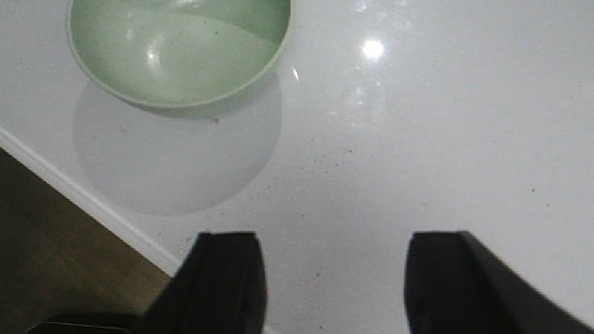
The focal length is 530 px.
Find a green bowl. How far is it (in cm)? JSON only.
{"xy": [179, 14], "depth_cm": 37.3}
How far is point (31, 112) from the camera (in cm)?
34.9
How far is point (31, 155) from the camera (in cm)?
33.9
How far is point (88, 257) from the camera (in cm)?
101.9
